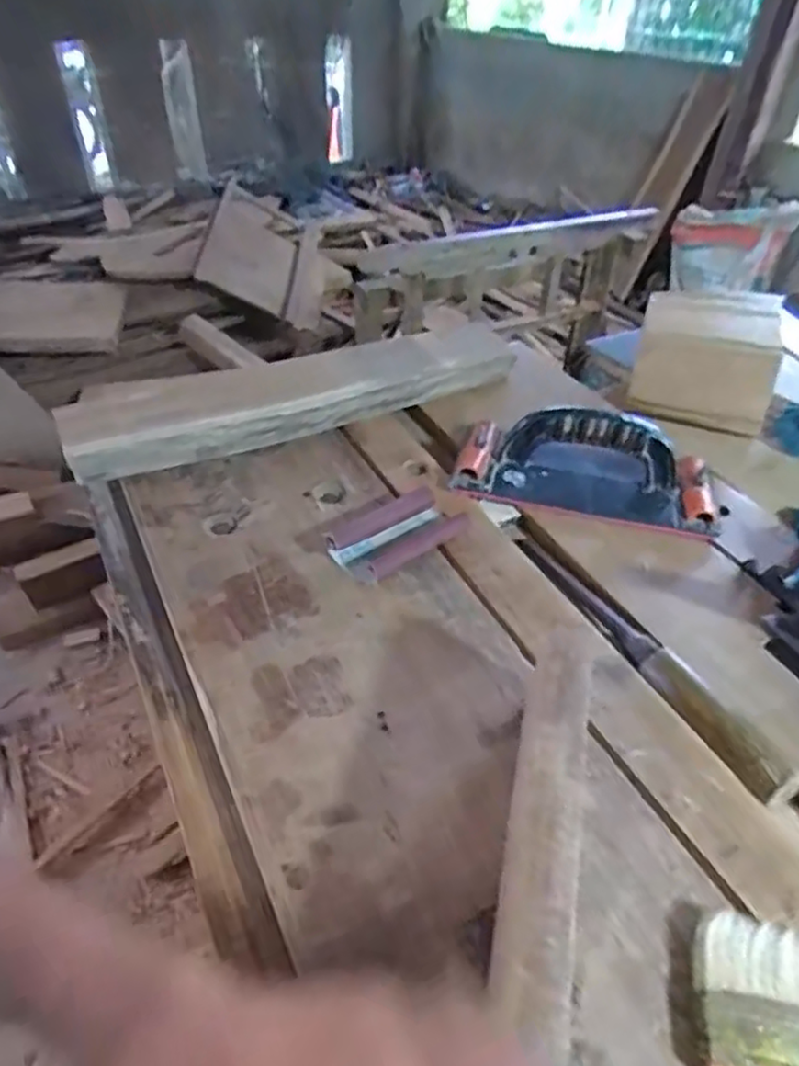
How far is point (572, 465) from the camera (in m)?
0.527
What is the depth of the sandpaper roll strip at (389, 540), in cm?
50.8
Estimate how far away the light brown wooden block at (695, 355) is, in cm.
72.6
